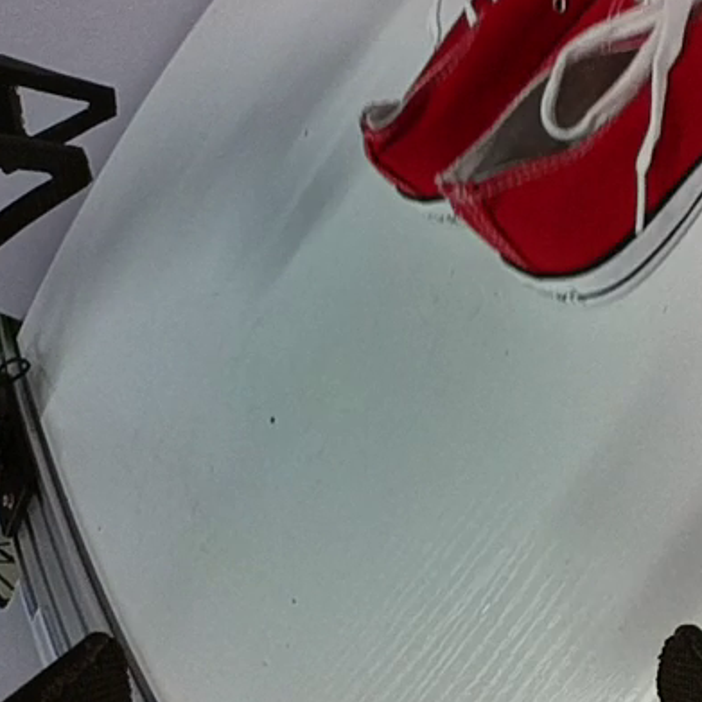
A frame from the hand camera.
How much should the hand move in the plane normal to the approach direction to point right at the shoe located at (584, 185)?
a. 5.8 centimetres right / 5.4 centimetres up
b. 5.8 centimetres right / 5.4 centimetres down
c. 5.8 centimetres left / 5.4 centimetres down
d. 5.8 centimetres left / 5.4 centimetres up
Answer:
a.
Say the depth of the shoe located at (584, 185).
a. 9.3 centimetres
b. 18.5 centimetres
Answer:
b.
